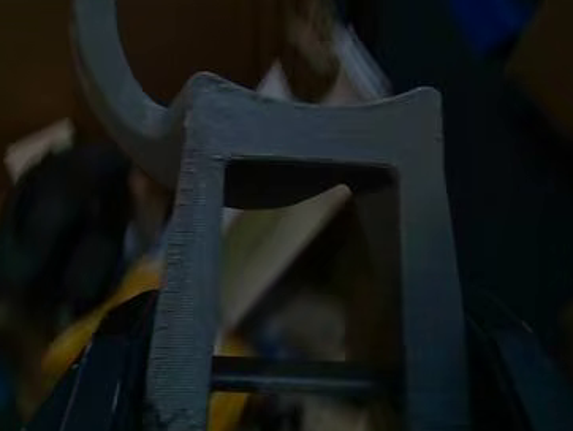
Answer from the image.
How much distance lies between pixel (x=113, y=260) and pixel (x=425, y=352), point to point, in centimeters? 24.8 centimeters
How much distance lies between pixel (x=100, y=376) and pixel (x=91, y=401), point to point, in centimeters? 0.4 centimeters
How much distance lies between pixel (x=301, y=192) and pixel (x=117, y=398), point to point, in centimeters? 4.0 centimeters
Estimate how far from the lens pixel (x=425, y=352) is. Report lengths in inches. 3.2 inches
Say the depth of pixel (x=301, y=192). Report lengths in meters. 0.095 meters
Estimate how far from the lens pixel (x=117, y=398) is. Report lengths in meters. 0.071 meters
